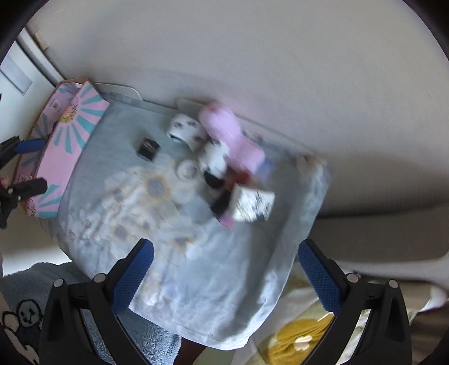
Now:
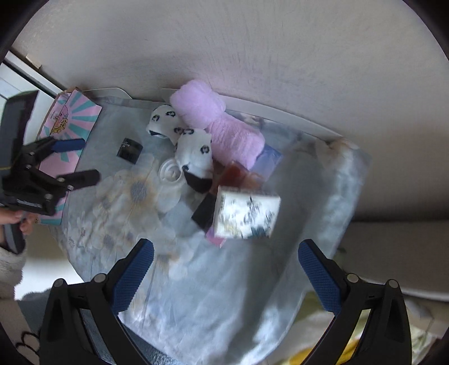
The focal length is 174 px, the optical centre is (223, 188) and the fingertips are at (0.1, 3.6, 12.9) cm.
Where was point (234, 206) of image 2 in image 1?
[247, 197]
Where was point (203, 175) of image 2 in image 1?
[221, 176]
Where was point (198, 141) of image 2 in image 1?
[222, 151]
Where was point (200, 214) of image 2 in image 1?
[216, 205]
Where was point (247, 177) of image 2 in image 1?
[251, 179]
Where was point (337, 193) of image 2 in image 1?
[311, 192]
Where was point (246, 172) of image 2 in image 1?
[251, 176]
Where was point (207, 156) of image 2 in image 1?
[225, 162]
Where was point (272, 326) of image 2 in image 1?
[271, 288]
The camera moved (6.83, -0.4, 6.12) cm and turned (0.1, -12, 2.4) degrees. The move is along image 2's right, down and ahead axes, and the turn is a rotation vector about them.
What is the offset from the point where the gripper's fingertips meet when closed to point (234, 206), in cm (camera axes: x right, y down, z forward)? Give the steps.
In image 1: (247, 197)
Lens distortion: small
Corrected for the turn = (247, 197) rotated by (-0.1, 12, -2.4) degrees = (286, 196)
Parallax in x = 286 - 234 = 52 px
Pixels from centre = 286 - 223 = 63 px
Depth = (focal length * move right - pixels from centre * move ahead) / parallax = (174 * 6.83 - 63 * 6.12) / 52 = (1188.42 - 385.56) / 52 = 802.86 / 52 = 15.4 cm
Right of the camera = (x - centre x) * depth / focal length = (234 - 223) * 15.4 / 174 = 1.0 cm
Down from the camera = (y - centre y) * depth / focal length = (206 - 188) * 15.4 / 174 = 1.6 cm
From the fingertips = (right, down, depth) - fingertips = (1.0, 1.6, 15.4) - (0.1, 3.6, 12.9) = (0.9, -2.0, 2.5) cm
Between the fingers? no
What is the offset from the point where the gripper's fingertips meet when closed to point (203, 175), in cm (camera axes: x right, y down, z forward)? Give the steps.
In image 1: (221, 176)
Lens distortion: small
Corrected for the turn = (221, 176) rotated by (-0.1, 12, -2.4) degrees = (257, 175)
Parallax in x = 257 - 203 = 54 px
Pixels from centre = 257 - 223 = 34 px
Depth = (focal length * move right - pixels from centre * move ahead) / parallax = (174 * 6.83 - 34 * 6.12) / 54 = (1188.42 - 208.08) / 54 = 980.34 / 54 = 18.2 cm
Right of the camera = (x - centre x) * depth / focal length = (203 - 223) * 18.2 / 174 = -2.1 cm
Down from the camera = (y - centre y) * depth / focal length = (175 - 188) * 18.2 / 174 = -1.4 cm
From the fingertips = (right, down, depth) - fingertips = (-2.1, -1.4, 18.2) - (0.1, 3.6, 12.9) = (-2.2, -5.0, 5.3) cm
Between the fingers? no
